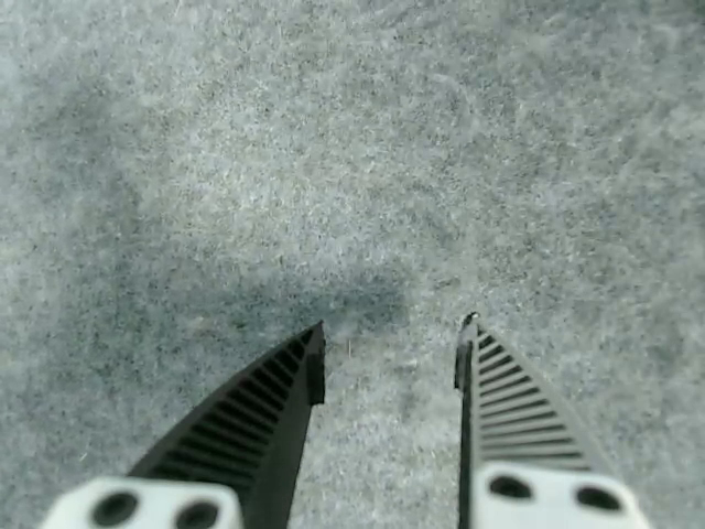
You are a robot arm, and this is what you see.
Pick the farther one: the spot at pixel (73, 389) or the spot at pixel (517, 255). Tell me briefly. The spot at pixel (73, 389) lies farther out.
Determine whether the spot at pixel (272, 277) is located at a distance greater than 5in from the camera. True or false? True.
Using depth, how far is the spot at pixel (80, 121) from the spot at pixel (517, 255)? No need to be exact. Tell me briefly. Just about 6in.
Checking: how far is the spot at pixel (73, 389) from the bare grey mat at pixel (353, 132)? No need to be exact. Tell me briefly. Estimated: 5in.
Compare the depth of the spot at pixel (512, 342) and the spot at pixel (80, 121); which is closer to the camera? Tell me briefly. The spot at pixel (512, 342) is nearer the lens.
